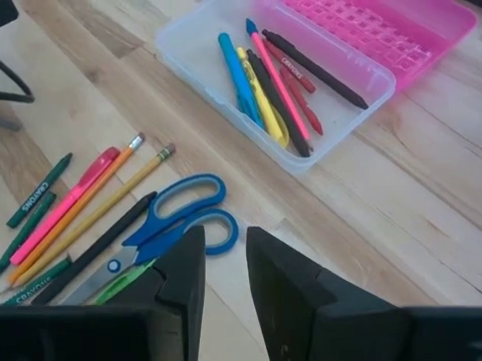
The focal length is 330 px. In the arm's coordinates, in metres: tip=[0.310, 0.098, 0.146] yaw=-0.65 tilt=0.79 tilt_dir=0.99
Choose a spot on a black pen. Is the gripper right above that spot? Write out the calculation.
Black pen: pixel (286, 46)
Going straight down, the gripper lands at: (221, 292)
Offset right in the image ≈ 0.079 m
Offset up in the image ≈ 0.253 m
Image right, in the arm's axes = (cos(yaw), sin(yaw)) = (cos(-0.65), sin(-0.65)) = (0.796, -0.605)
Image up, in the arm's axes = (-sin(yaw), cos(yaw)) = (0.605, 0.796)
Move = offset right × image right + offset up × image up = 0.079 × (0.796, -0.605) + 0.253 × (0.605, 0.796) = (0.216, 0.154) m
Goal = tip + move = (0.310, 0.098) + (0.216, 0.154) = (0.526, 0.252) m
Distance to move = √(0.216² + 0.154²) = 0.265 m
Lined up (within 0.02 m)? 0.265 ≥ 0.02, so no
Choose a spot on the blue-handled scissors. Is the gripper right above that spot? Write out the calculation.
Blue-handled scissors: pixel (161, 231)
Going straight down, the gripper lands at: (221, 292)
Offset right in the image ≈ -0.050 m
Offset up in the image ≈ 0.049 m
Image right, in the arm's axes = (cos(yaw), sin(yaw)) = (cos(-0.65), sin(-0.65)) = (0.796, -0.605)
Image up, in the arm's axes = (-sin(yaw), cos(yaw)) = (0.605, 0.796)
Move = offset right × image right + offset up × image up = -0.050 × (0.796, -0.605) + 0.049 × (0.605, 0.796) = (-0.010, 0.069) m
Goal = tip + move = (0.310, 0.098) + (-0.010, 0.069) = (0.300, 0.167) m
Distance to move = √((-0.010)² + 0.069²) = 0.070 m
Lined up (within 0.02 m)? 0.070 ≥ 0.02, so no
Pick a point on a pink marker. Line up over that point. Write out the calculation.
Pink marker: pixel (250, 25)
Going straight down, the gripper lands at: (221, 292)
Offset right in the image ≈ 0.042 m
Offset up in the image ≈ 0.290 m
Image right, in the arm's axes = (cos(yaw), sin(yaw)) = (cos(-0.65), sin(-0.65)) = (0.796, -0.605)
Image up, in the arm's axes = (-sin(yaw), cos(yaw)) = (0.605, 0.796)
Move = offset right × image right + offset up × image up = 0.042 × (0.796, -0.605) + 0.290 × (0.605, 0.796) = (0.209, 0.205) m
Goal = tip + move = (0.310, 0.098) + (0.209, 0.205) = (0.519, 0.303) m
Distance to move = √(0.209² + 0.205²) = 0.293 m
Lined up before the move (within 0.02 m)? 0.293 ≥ 0.02, so no
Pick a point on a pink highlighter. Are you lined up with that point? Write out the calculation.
Pink highlighter: pixel (109, 154)
Going straight down, the gripper lands at: (221, 292)
Offset right in the image ≈ -0.103 m
Offset up in the image ≈ 0.126 m
Image right, in the arm's axes = (cos(yaw), sin(yaw)) = (cos(-0.65), sin(-0.65)) = (0.796, -0.605)
Image up, in the arm's axes = (-sin(yaw), cos(yaw)) = (0.605, 0.796)
Move = offset right × image right + offset up × image up = -0.103 × (0.796, -0.605) + 0.126 × (0.605, 0.796) = (-0.006, 0.163) m
Goal = tip + move = (0.310, 0.098) + (-0.006, 0.163) = (0.304, 0.261) m
Distance to move = √((-0.006)² + 0.163²) = 0.163 m
Lined up (within 0.02 m)? 0.163 ≥ 0.02, so no
